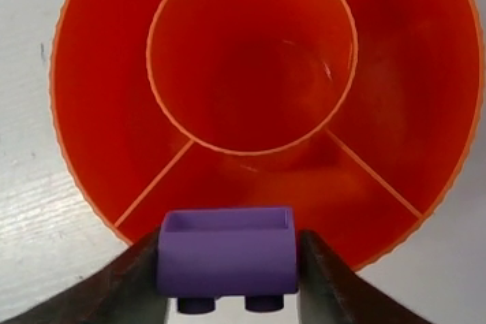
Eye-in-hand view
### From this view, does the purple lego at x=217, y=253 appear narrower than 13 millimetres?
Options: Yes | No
No

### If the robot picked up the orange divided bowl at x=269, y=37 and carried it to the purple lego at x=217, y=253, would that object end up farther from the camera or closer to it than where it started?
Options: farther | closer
closer

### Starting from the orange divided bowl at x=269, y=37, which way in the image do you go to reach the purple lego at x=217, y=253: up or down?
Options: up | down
down

